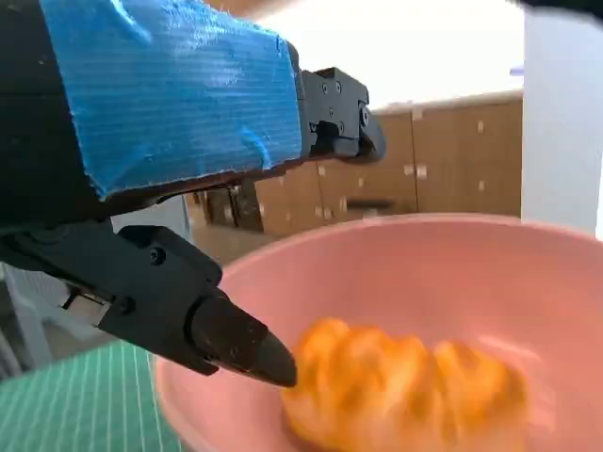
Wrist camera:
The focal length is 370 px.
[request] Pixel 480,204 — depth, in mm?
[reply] Approx. 1471 mm
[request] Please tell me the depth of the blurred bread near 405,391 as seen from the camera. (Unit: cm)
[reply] Approx. 14.2 cm
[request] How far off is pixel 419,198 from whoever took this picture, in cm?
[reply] Approx. 161.5 cm
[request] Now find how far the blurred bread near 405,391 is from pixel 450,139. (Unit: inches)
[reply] Approx. 59.7 in
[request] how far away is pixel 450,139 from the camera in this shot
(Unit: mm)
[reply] Approx. 1484 mm
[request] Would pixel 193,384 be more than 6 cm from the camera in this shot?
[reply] Yes
